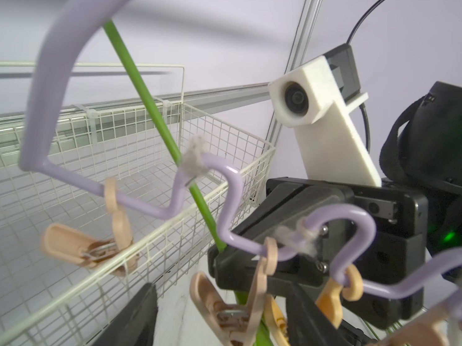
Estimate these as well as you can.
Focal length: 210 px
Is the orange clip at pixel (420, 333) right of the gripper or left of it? right
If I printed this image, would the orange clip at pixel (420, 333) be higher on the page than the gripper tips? no
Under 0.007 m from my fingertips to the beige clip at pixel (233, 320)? no
